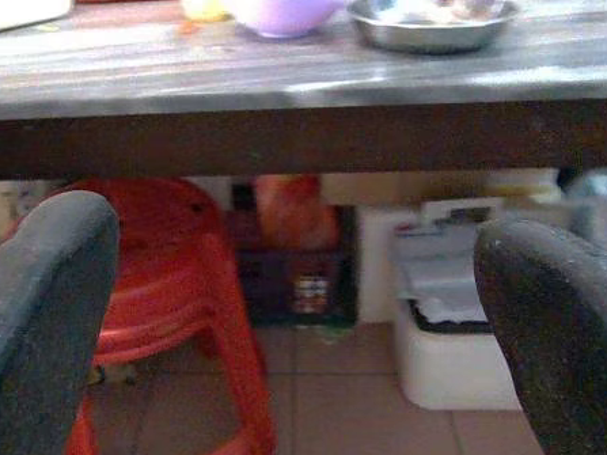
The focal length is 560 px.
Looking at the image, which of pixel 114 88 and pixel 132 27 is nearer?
pixel 114 88

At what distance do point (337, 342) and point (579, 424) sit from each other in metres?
1.105

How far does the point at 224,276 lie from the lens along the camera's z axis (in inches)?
27.70

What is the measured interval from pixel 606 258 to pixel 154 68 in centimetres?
44.2

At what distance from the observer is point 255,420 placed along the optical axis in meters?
0.846

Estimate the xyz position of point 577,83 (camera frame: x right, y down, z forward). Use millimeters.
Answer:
(195, -103, 403)

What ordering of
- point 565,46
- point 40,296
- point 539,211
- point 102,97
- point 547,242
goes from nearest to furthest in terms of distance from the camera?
point 40,296
point 547,242
point 102,97
point 565,46
point 539,211

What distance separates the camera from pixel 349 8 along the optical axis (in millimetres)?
501

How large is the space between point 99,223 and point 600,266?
73 mm

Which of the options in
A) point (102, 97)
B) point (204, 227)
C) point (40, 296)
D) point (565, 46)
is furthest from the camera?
point (204, 227)

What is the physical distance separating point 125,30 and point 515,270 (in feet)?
1.918

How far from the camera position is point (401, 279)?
0.924m

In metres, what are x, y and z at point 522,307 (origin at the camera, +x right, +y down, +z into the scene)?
(0.034, 0.012, 0.090)

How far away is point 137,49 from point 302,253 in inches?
25.14

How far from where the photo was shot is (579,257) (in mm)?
81

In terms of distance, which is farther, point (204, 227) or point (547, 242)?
point (204, 227)

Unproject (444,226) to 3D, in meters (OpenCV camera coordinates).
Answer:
(0.243, -0.003, 0.981)

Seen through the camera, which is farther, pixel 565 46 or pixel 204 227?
pixel 204 227

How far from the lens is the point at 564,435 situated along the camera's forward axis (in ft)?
0.262

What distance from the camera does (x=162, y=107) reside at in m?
0.412

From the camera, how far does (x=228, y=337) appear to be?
0.745 m

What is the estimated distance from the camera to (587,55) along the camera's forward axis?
0.445 metres

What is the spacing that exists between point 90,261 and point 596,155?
18.32 inches
